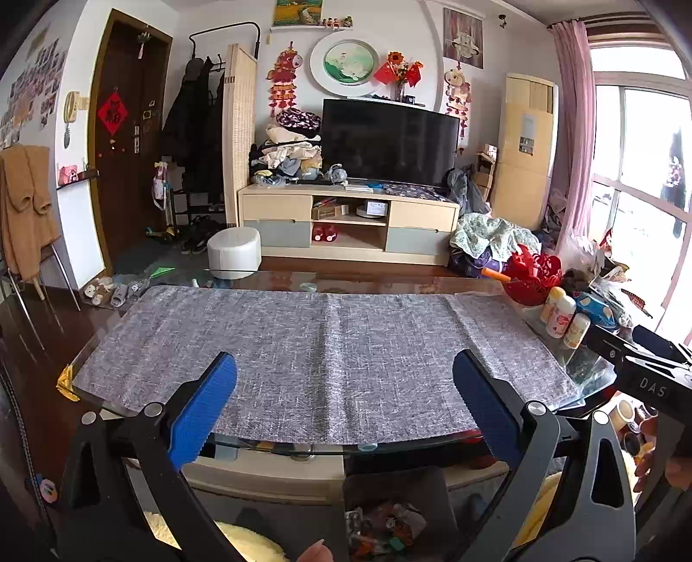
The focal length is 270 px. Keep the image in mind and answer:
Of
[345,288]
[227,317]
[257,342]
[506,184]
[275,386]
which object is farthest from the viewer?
[506,184]

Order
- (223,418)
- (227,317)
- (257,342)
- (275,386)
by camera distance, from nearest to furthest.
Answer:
(223,418) → (275,386) → (257,342) → (227,317)

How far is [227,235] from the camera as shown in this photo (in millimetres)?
1458

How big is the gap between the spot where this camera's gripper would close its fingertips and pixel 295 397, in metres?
0.299

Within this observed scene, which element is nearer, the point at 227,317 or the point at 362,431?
the point at 362,431

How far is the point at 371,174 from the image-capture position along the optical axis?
1.932m

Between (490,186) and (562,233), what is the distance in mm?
697

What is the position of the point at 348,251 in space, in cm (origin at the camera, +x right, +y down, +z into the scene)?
(1.4, -18.3, 180.2)

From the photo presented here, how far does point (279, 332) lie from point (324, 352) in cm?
10.6

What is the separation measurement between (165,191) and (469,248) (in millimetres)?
2403

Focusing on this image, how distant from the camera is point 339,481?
39.2 cm

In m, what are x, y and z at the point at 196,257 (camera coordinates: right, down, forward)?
(-1.075, -0.147, 1.686)

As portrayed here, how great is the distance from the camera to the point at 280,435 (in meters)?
0.313

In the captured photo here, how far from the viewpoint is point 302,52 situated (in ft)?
5.084

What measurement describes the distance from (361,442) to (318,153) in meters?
1.872

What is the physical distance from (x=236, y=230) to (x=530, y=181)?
7.101ft

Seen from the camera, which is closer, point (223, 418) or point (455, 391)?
point (223, 418)

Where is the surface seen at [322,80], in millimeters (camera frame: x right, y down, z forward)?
(-192, -1561, 1674)

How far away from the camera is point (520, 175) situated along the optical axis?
1.652m

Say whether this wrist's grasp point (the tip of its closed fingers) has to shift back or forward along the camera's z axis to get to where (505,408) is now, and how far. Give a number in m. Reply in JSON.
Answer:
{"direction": "back", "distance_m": 0.064}

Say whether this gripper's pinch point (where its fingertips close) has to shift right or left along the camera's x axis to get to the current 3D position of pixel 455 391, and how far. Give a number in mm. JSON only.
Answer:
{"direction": "right", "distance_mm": 187}

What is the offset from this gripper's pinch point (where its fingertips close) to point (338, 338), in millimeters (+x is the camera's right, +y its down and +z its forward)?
(-16, 82, 383)

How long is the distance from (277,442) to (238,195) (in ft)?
5.303

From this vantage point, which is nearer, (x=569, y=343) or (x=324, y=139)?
(x=569, y=343)

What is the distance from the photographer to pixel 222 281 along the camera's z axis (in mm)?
684

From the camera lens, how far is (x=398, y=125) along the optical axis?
1780mm

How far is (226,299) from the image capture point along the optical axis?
1.956 feet
